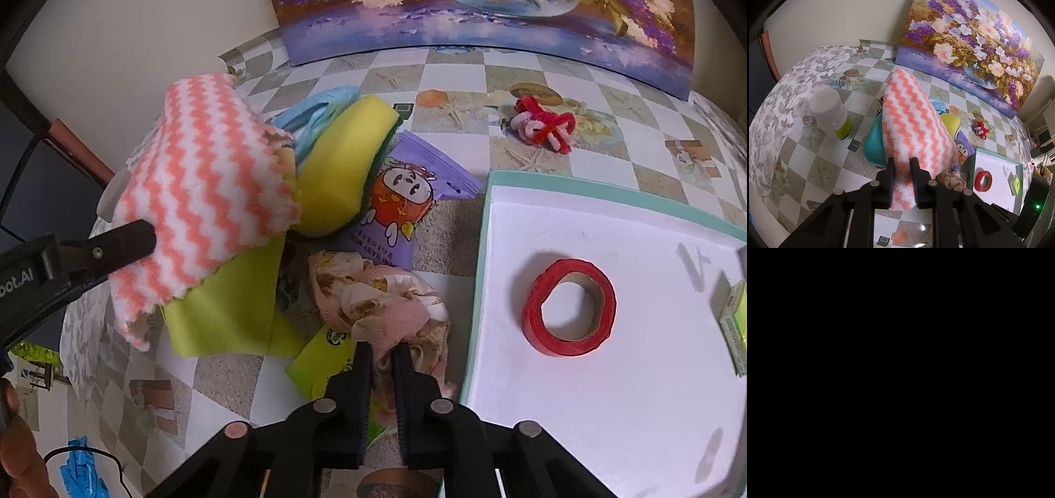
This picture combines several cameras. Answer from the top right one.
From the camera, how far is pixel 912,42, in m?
0.300
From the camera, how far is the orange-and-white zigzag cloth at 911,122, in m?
0.133
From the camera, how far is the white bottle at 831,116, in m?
0.146
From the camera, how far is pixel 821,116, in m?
0.136
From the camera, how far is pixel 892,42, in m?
0.345
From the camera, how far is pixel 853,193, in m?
0.069
